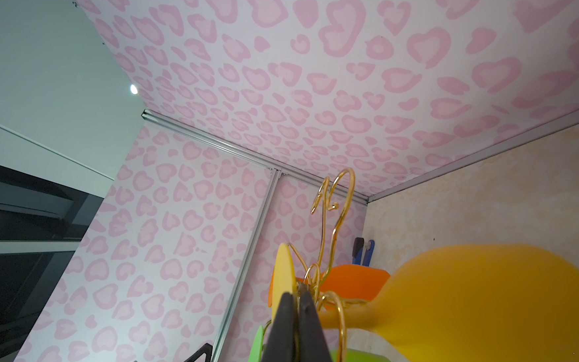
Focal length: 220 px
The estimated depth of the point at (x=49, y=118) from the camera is 162.1 centimeters.
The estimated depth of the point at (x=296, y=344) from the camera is 7.3 centimeters.
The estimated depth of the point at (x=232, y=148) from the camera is 89.3 centimeters.
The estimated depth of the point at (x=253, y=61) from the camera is 49.1 centimeters.
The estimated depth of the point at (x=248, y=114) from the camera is 68.4 centimeters.
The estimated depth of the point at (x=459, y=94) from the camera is 38.1 centimeters.
